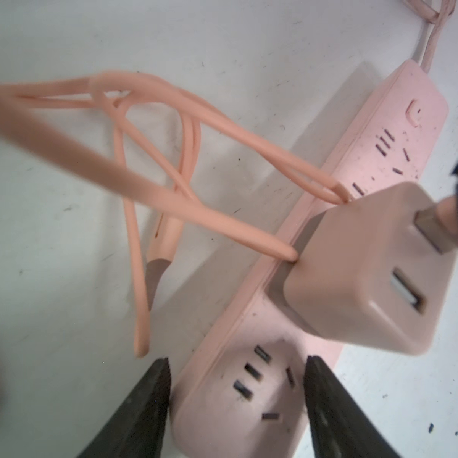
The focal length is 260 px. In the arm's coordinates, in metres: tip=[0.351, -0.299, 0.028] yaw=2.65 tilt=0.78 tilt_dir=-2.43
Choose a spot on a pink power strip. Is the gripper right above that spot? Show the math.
Pink power strip: pixel (239, 414)
Where the gripper would land: (238, 371)
Offset right in the picture ≈ -0.002 m
Offset up in the picture ≈ -0.011 m
Picture right, in the arm's axes = (cos(yaw), sin(yaw)) = (cos(2.65), sin(2.65)) = (-0.882, 0.472)
Picture up, in the arm's axes = (-sin(yaw), cos(yaw)) = (-0.472, -0.882)
Move = offset right · picture right + offset up · picture up = -0.002 · (-0.882, 0.472) + (-0.011) · (-0.472, -0.882) = (0.007, 0.009) m
New position = tip + move = (0.351, -0.299) + (0.007, 0.009) = (0.358, -0.290) m
Length of the move = √(0.007² + 0.009²) = 0.011 m
Lined up (within 0.02 m)? 0.011 < 0.02, so yes
